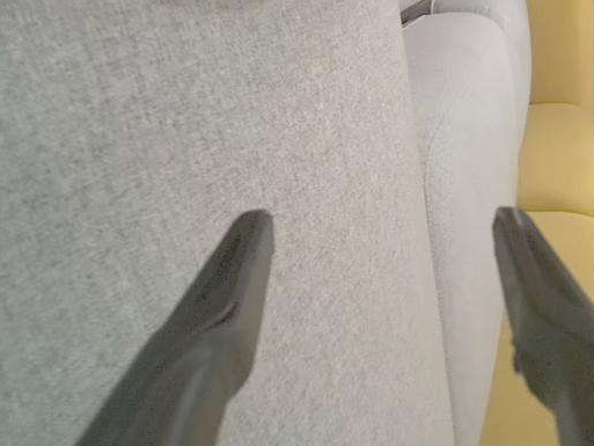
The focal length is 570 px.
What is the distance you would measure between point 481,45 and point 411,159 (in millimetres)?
918

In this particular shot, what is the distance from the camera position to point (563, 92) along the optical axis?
2633 millimetres

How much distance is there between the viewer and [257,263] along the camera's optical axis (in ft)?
0.32

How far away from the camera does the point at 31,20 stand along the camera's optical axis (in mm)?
114

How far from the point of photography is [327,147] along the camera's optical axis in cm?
22.6

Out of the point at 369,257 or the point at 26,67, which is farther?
the point at 369,257

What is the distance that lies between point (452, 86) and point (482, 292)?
0.31 metres

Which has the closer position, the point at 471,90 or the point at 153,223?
the point at 153,223

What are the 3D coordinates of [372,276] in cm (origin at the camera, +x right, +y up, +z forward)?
(3.7, -2.6, 27.2)

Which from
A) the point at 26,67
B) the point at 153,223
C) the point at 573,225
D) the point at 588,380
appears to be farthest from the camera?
the point at 573,225

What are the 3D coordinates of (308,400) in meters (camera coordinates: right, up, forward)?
(0.005, -0.065, 0.214)

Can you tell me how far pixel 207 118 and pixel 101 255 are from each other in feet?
0.16

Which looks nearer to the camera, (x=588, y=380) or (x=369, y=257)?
(x=588, y=380)

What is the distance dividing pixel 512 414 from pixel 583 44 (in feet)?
7.29

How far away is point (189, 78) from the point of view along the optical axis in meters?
0.15

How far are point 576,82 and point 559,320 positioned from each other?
115.65 inches

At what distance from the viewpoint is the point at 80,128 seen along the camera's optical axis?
0.12 metres

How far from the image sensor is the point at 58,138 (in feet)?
0.40

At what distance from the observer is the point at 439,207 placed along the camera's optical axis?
25.28 inches

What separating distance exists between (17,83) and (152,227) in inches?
1.78

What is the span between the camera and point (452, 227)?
2.199 ft

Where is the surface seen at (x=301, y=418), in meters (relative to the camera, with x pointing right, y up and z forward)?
(0.003, -0.070, 0.210)

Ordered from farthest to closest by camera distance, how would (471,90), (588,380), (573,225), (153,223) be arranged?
(573,225) → (471,90) → (153,223) → (588,380)
